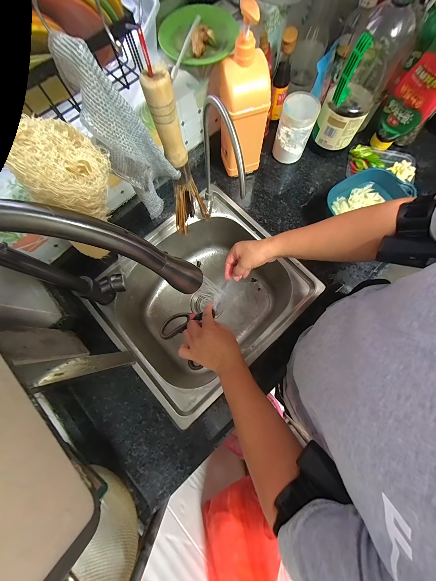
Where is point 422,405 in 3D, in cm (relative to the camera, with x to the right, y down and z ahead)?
(14.6, 8.2, 15.2)

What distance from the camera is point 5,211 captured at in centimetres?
17.7

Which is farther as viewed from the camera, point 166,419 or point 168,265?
point 166,419

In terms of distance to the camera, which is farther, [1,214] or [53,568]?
[1,214]

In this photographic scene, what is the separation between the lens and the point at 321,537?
20.4cm

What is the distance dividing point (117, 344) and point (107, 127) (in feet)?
1.408

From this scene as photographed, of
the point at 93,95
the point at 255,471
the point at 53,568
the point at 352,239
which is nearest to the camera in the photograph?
the point at 53,568

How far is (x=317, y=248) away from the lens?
1.155ft

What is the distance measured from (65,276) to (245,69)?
19.77 inches

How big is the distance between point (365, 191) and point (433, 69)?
8.92 inches

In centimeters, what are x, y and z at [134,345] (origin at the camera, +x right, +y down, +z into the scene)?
(-19.9, 13.2, 50.8)

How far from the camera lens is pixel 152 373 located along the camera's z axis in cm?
48.7

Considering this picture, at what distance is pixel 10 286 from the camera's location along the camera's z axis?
385 mm

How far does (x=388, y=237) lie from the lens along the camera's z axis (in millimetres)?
290

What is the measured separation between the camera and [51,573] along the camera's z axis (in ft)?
0.356

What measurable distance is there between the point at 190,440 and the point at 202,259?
51.6cm

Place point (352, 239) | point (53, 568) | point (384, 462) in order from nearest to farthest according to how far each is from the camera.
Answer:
point (53, 568), point (384, 462), point (352, 239)

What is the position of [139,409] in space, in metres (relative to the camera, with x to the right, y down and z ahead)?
(-0.171, 0.258, 0.462)

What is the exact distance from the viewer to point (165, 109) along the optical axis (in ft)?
0.717

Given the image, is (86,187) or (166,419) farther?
(166,419)

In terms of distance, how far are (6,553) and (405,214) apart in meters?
0.457

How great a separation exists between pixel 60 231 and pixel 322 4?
0.727 metres

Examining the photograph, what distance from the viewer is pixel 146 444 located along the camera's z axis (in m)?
0.445
